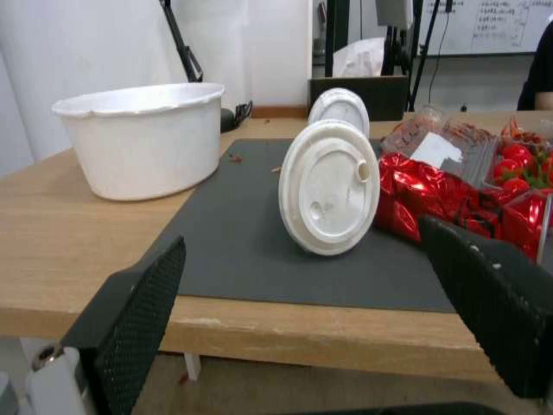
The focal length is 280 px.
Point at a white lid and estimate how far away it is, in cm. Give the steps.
Location: (329, 185)
Edges: (279, 187), (379, 187)
Size in the image = 379 - 279 = 100 px
Physical size: about 8.7 cm
Depth = focal length * physical size / size in the image = 280 * 8.7 / 100 = 24.4 cm
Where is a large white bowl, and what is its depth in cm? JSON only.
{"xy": [147, 142], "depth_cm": 33.5}
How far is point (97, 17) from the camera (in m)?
0.78
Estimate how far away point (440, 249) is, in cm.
10.2
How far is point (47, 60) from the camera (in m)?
0.83
